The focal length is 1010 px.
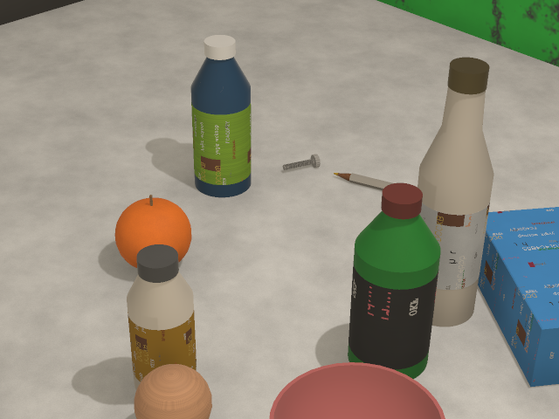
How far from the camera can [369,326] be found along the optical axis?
77.8 centimetres

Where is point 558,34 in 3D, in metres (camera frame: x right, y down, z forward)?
(0.359, -0.226, 1.289)

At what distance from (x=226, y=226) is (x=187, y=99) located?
0.908ft

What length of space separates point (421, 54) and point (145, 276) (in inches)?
28.07

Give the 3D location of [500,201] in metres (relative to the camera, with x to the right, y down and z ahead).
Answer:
(0.228, -0.009, 1.031)

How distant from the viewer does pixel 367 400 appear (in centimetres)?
75.3

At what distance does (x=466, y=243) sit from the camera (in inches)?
32.11

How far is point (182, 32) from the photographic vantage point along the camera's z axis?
138.2cm

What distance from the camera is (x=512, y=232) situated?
0.875m

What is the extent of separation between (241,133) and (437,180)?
10.60 inches

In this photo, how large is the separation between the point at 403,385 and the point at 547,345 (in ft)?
0.407

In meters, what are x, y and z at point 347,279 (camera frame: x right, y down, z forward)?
(0.062, 0.064, 0.917)

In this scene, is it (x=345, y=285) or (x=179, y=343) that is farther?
(x=345, y=285)

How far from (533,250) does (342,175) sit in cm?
26.3

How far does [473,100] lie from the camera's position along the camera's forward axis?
761 mm

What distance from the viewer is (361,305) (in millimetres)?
776

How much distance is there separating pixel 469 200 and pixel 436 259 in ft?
0.220

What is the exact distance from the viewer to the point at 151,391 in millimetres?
720

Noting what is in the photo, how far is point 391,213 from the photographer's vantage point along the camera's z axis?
0.738m
